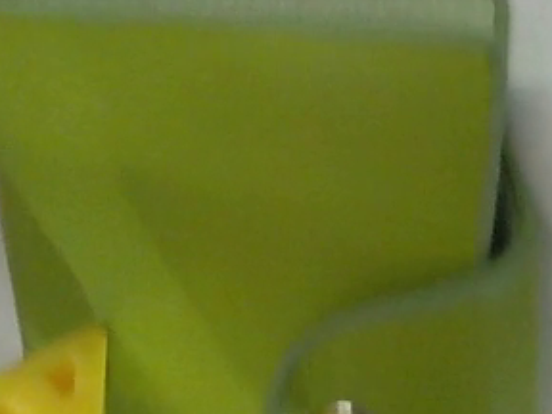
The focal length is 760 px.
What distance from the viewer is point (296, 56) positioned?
0.085m

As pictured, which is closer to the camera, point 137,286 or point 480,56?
point 480,56

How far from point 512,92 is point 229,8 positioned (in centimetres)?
3.5

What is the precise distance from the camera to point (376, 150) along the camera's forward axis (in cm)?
8.4

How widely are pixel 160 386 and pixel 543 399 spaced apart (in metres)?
0.056

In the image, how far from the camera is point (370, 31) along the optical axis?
81mm

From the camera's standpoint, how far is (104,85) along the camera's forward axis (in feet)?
0.327

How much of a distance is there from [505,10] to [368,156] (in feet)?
0.075

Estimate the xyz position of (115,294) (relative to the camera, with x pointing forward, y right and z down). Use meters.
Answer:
(0.114, -0.024, 0.013)

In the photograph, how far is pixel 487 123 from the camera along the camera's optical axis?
78mm

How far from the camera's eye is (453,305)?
8.5 cm

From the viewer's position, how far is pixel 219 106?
0.092 meters

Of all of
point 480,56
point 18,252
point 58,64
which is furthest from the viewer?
point 18,252

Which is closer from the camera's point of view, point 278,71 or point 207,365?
point 278,71

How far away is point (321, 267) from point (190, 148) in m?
0.022

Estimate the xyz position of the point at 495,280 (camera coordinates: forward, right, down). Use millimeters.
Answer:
(85, 25, 8)

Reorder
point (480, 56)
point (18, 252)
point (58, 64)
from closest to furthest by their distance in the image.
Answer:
point (480, 56), point (58, 64), point (18, 252)

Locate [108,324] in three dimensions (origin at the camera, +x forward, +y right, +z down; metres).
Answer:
(0.116, -0.026, 0.018)

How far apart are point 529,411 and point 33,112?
8.0cm

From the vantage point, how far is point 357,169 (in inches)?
3.39

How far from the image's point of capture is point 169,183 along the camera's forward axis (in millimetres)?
100

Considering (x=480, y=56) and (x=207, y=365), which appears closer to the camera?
(x=480, y=56)
